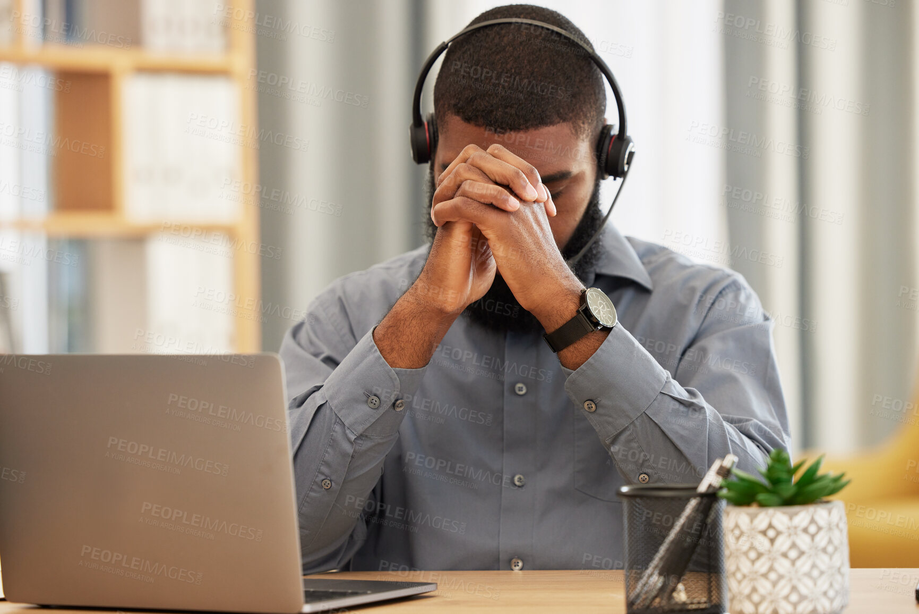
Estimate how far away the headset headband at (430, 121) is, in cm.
374.4
